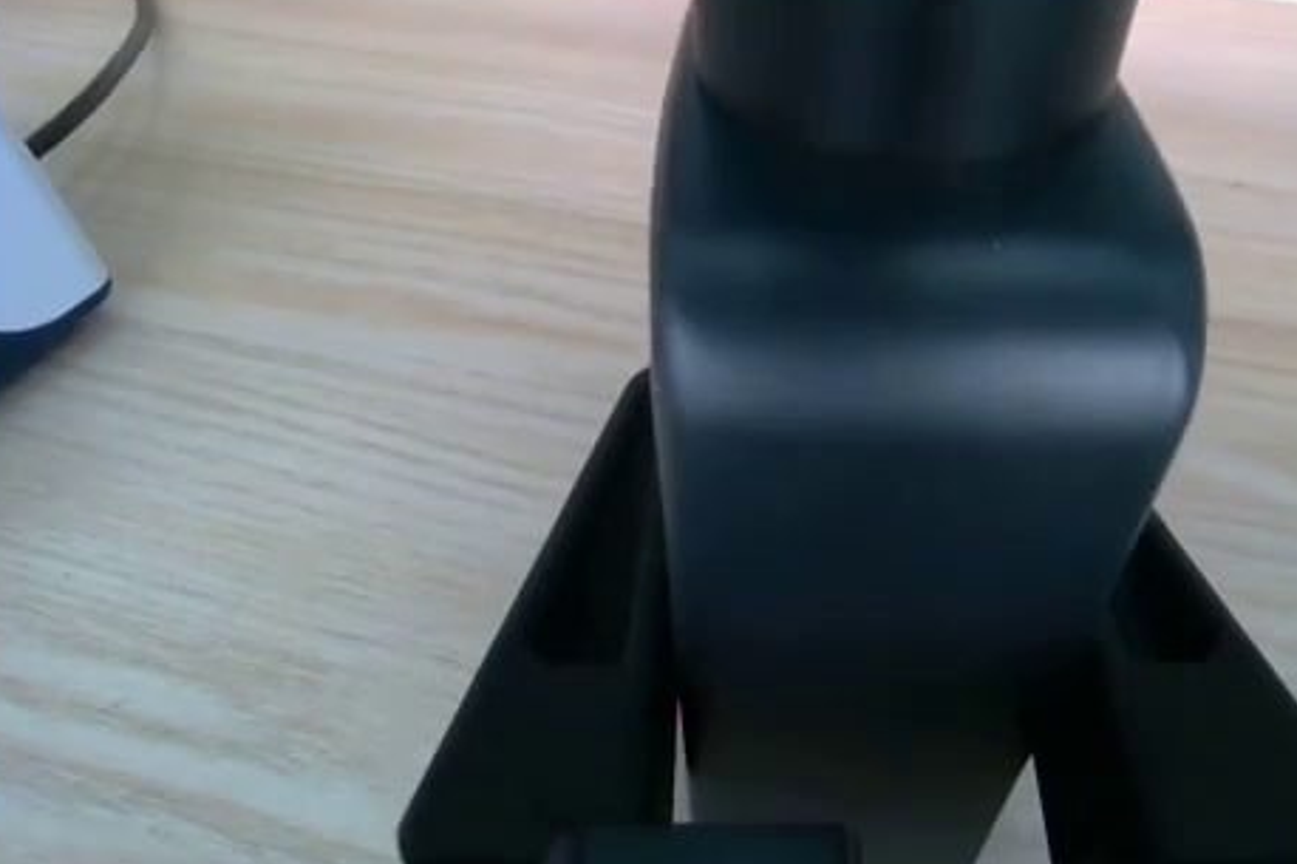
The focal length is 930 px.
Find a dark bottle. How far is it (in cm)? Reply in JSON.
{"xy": [930, 270], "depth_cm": 5.7}
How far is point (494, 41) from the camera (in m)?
0.315
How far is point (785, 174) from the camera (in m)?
0.060
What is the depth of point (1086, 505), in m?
0.065
